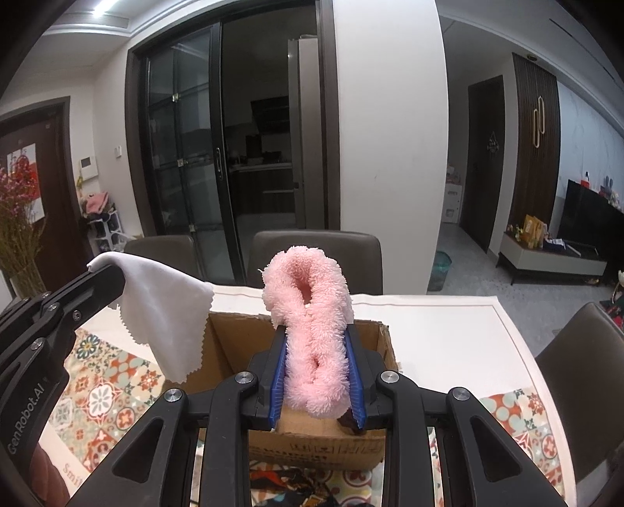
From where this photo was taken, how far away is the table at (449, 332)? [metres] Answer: It's roughly 0.436 metres from the lens.
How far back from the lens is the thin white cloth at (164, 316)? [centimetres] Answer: 13.1 centimetres.
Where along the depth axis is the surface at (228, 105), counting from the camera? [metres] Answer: 2.766 metres or so.
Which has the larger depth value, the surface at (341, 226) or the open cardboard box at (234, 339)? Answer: The surface at (341, 226) is the more distant one.
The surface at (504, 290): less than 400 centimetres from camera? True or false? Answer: True.
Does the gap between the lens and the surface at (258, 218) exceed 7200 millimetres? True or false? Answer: False.
